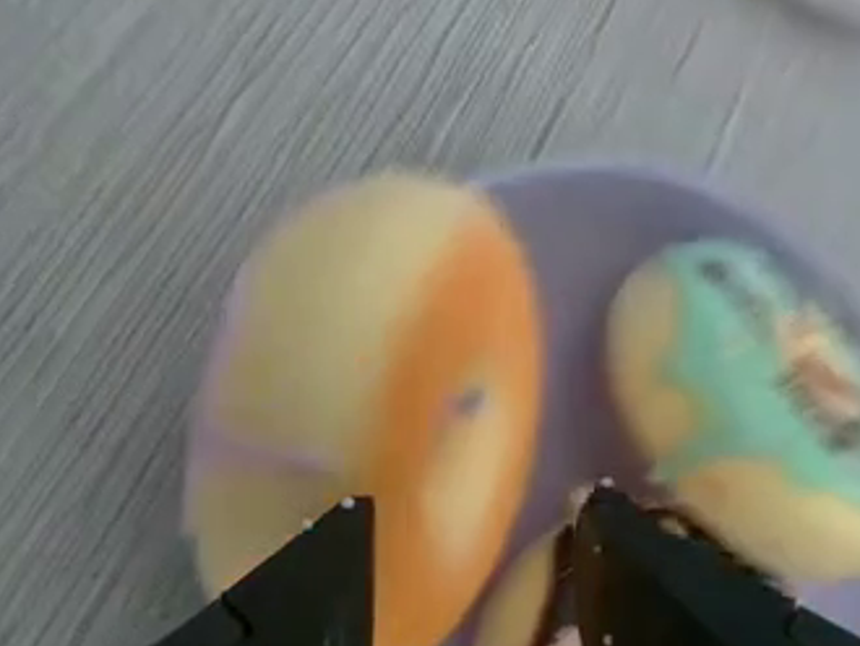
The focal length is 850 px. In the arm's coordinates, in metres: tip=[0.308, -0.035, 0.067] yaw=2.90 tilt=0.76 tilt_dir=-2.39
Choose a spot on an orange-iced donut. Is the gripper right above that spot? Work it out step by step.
Orange-iced donut: pixel (379, 418)
Spot straight below the gripper: (392, 542)
Error right in the image ≈ -0.004 m
Error up in the image ≈ 0.017 m
Image right, in the arm's axes = (cos(yaw), sin(yaw)) = (cos(2.90), sin(2.90)) = (-0.971, 0.239)
Image up, in the arm's axes = (-sin(yaw), cos(yaw)) = (-0.239, -0.971)
Move = error right * image right + error up * image up = -0.004 * (-0.971, 0.239) + 0.017 * (-0.239, -0.971) = (0.000, -0.017) m
Goal = tip + move = (0.308, -0.035) + (0.000, -0.017) = (0.308, -0.052) m
Length of the move = sqrt(0.000^2 + (-0.017)^2) = 0.017 m
Lined up (within 0.02 m)? 0.017 < 0.02, so yes
